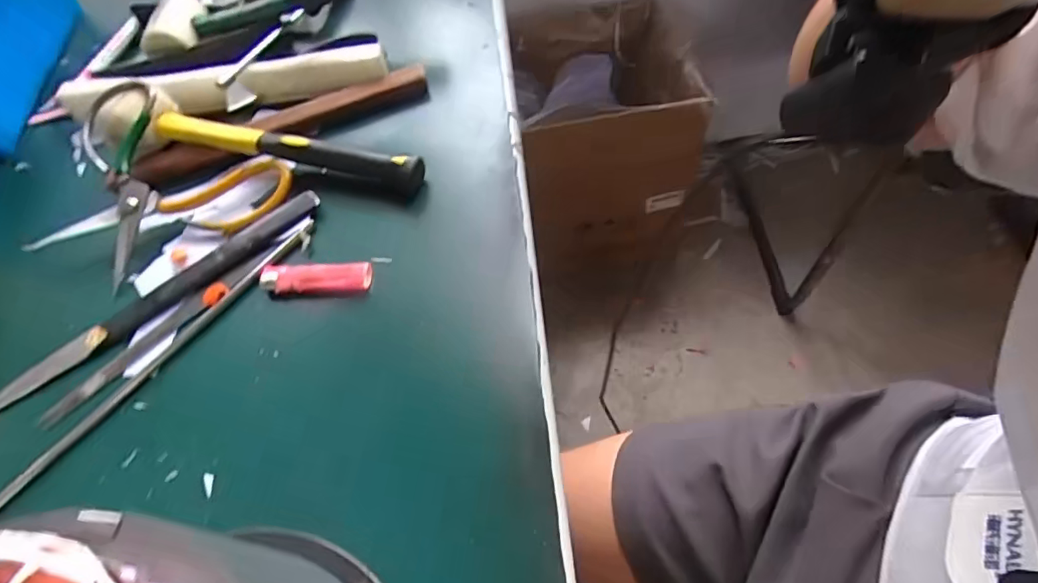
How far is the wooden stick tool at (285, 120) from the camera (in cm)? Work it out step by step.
Edges: (133, 175), (425, 77)
Physical size across the view ≈ 27.2 cm
Apparent size = √((425 − 133)² + (175 − 77)²) = 308 px
Focal length ≈ 530 px
Depth = focal length × physical size / apparent size = 530 × 27.2 / 308 = 46.8 cm
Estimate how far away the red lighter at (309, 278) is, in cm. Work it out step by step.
Edges: (259, 280), (373, 276)
Physical size across the view ≈ 8.1 cm
Apparent size = √((373 − 259)² + (280 − 276)²) = 114 px
Depth = focal length × physical size / apparent size = 530 × 8.1 / 114 = 37.7 cm
